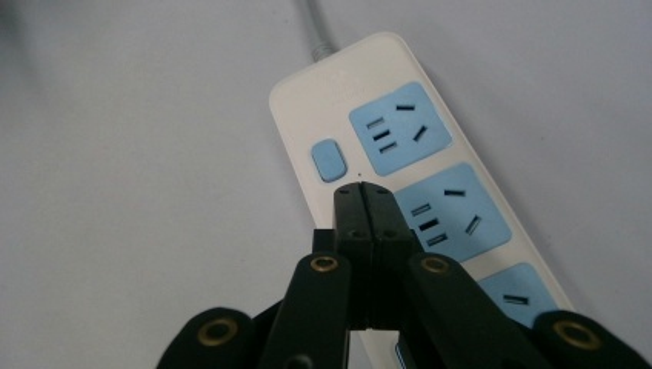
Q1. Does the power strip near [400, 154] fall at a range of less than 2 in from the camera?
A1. No.

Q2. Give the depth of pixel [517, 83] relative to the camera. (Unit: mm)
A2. 163 mm.

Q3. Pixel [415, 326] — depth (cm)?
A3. 6.7 cm.

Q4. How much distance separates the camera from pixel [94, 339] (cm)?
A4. 17.7 cm.

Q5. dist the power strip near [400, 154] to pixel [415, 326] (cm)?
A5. 8.1 cm.

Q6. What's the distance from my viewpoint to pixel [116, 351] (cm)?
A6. 17.2 cm.

